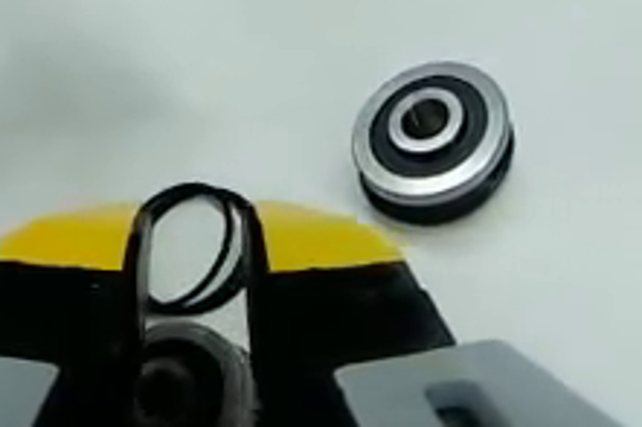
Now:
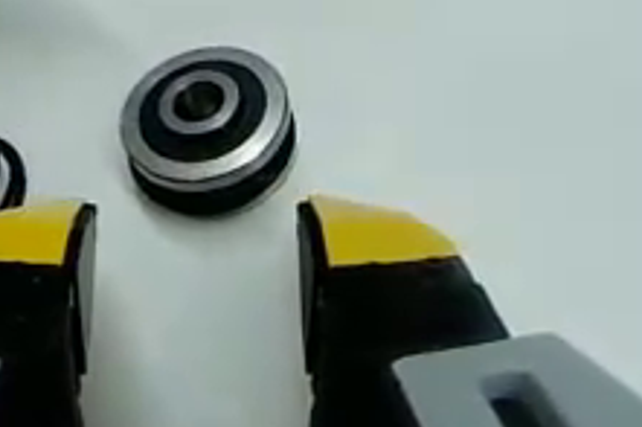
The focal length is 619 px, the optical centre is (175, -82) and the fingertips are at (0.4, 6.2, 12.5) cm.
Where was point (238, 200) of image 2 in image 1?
[466, 208]
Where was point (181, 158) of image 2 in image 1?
[413, 174]
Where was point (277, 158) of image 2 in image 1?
[500, 165]
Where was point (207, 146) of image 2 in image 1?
[438, 161]
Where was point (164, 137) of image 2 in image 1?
[395, 157]
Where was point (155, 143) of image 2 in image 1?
[387, 163]
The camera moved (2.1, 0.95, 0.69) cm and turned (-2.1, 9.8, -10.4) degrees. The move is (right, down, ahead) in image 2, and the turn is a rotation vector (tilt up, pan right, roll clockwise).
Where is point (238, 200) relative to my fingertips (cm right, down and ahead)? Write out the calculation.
In image 1: (466, 208)
Lens distortion: too large to triangulate
Estimated depth ~ 13.2 cm
Right of the camera ~ 1.4 cm
Down from the camera ~ 6.5 cm
From the fingertips = (right, down, depth) - fingertips = (1.4, 6.5, 13.2) - (0.4, 6.2, 12.5) = (1.0, 0.3, 0.7) cm
Between the fingers? maybe
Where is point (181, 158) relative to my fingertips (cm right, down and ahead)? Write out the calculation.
In image 1: (413, 174)
Lens distortion: too large to triangulate
Estimated depth ~ 13.3 cm
Right of the camera ~ 0.1 cm
Down from the camera ~ 5.4 cm
From the fingertips = (right, down, depth) - fingertips = (0.1, 5.4, 13.3) - (0.4, 6.2, 12.5) = (-0.3, -0.8, 0.8) cm
Between the fingers? maybe
